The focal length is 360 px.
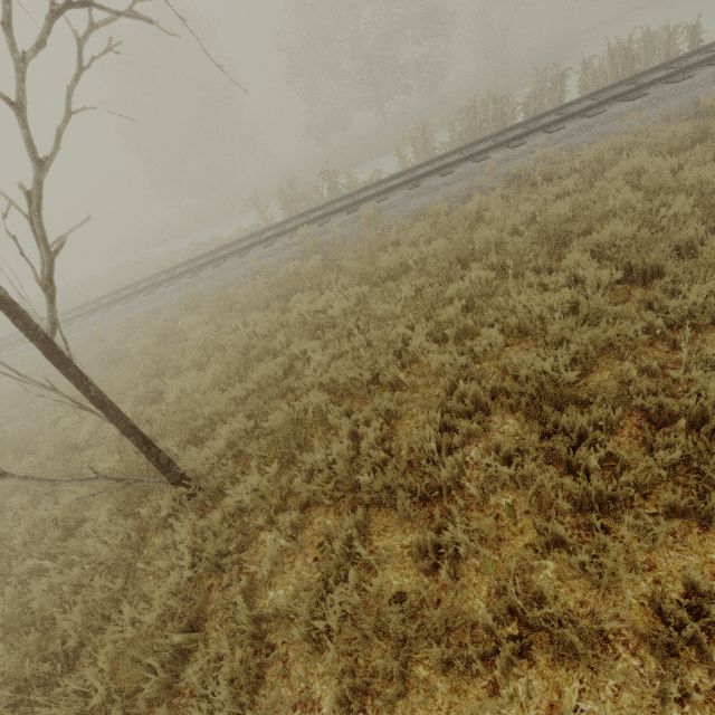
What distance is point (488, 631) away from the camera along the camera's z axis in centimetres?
258

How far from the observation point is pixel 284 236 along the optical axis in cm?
1209

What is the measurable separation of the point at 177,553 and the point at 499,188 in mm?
9253

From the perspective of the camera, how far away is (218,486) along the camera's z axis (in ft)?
14.8

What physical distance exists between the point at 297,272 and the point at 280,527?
24.3 ft

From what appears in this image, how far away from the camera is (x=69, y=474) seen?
596 centimetres

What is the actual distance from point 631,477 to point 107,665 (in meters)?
4.40

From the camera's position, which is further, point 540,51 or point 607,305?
point 540,51

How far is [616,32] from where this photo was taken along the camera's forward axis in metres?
28.3

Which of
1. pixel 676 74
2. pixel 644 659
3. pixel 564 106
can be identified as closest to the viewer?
pixel 644 659

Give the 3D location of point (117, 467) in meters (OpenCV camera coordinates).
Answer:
(-3.18, 1.46, 4.75)

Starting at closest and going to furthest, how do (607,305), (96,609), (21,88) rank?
(21,88), (96,609), (607,305)

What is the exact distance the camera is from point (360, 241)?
9.78 meters

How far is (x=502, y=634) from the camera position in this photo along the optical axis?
258 centimetres

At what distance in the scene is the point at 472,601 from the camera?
110 inches

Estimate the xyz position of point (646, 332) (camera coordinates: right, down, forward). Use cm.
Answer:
(328, -29, 407)

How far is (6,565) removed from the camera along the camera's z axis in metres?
4.85

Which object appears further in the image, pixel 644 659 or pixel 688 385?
pixel 688 385

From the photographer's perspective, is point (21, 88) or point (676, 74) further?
point (676, 74)
